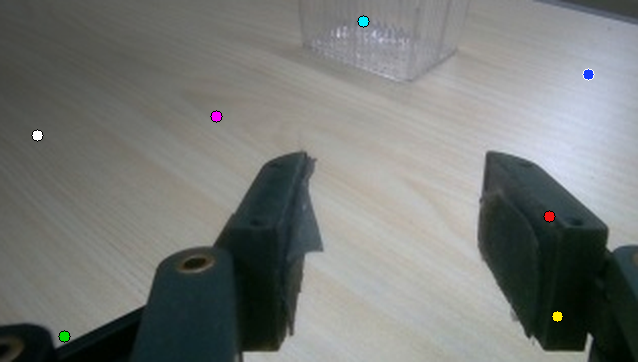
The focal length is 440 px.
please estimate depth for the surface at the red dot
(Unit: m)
0.070 m

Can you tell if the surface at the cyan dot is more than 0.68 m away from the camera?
No

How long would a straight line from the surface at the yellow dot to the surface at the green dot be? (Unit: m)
0.150 m

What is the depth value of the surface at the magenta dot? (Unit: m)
0.262 m

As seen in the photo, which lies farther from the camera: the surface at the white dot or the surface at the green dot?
The surface at the white dot

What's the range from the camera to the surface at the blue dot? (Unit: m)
0.306 m

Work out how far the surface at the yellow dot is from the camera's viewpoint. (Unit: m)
0.072 m

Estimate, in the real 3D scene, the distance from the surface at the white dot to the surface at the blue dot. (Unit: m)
0.358 m

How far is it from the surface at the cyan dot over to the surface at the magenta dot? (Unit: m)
0.112 m

